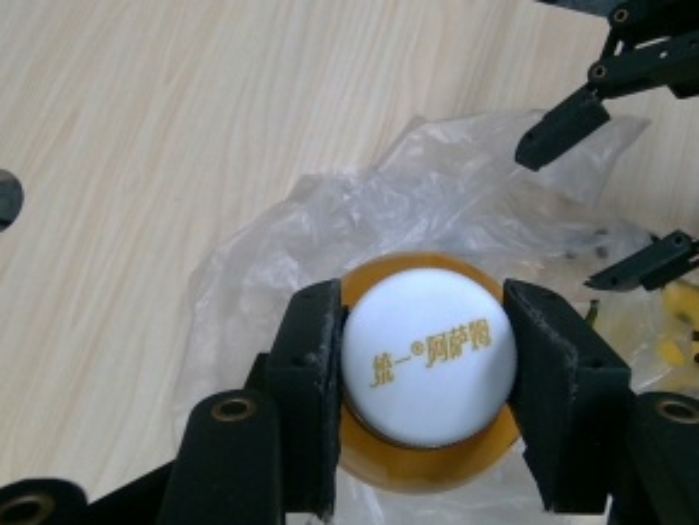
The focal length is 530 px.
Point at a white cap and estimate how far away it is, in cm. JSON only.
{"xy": [429, 344], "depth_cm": 9.1}
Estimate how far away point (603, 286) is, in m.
0.21
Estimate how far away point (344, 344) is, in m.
0.09
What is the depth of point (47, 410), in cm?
33.0
